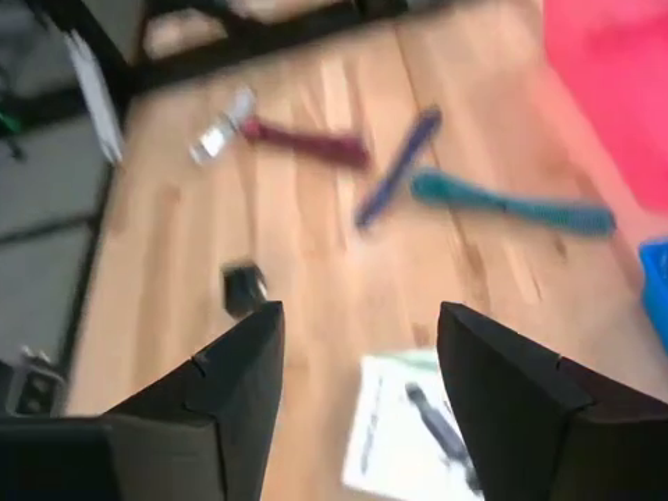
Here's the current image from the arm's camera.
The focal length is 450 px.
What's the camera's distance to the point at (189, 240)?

46.7 centimetres or so.

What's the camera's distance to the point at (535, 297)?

34.8 centimetres or so.

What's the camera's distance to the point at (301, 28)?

58.4 centimetres or so.

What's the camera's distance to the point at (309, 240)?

42.9 centimetres or so.

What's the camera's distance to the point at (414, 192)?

42.0 centimetres or so.

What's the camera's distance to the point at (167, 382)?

6.7 centimetres or so.

